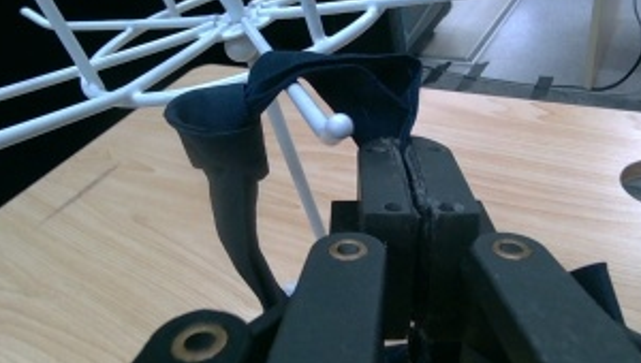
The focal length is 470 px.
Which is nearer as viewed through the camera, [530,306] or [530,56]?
[530,306]

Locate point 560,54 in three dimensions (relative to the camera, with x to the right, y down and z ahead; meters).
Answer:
(0.885, -0.467, 1.605)

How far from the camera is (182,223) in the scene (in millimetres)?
403

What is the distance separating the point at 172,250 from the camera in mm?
381

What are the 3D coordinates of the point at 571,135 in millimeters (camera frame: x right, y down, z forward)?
(206, -37, 361)

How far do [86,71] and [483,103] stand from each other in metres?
0.37

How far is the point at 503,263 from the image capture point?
67mm

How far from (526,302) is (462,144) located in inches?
13.60

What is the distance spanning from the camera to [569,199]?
31.5 cm

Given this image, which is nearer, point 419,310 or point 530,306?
point 530,306

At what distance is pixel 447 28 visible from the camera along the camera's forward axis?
78.05 inches

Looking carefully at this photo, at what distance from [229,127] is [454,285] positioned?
0.171 feet

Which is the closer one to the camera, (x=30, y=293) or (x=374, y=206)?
(x=374, y=206)

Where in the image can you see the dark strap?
(340,95)

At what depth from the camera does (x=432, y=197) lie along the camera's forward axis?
0.08 m

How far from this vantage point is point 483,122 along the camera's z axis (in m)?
0.40

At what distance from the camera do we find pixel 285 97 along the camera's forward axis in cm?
52.2

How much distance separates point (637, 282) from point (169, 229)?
341 millimetres
